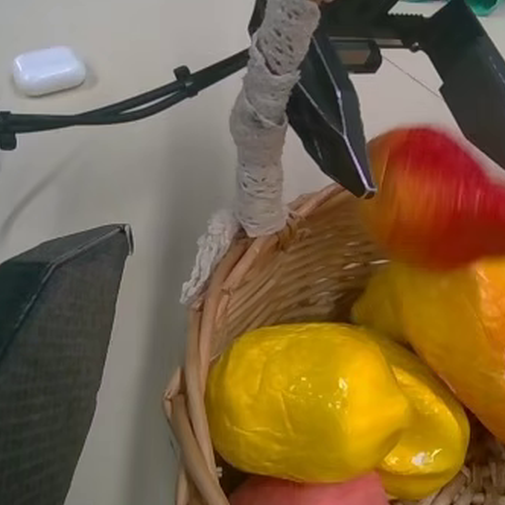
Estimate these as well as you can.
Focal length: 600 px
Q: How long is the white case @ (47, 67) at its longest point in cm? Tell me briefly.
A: Roughly 5.1 cm at its longest.
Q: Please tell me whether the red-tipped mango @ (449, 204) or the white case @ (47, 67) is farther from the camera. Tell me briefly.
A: That's the white case.
